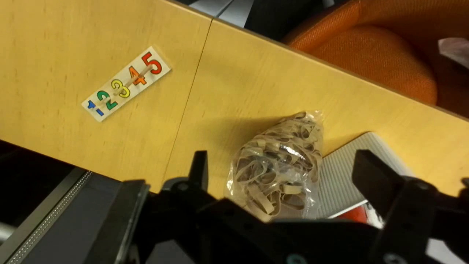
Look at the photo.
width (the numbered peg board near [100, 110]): 52 millimeters
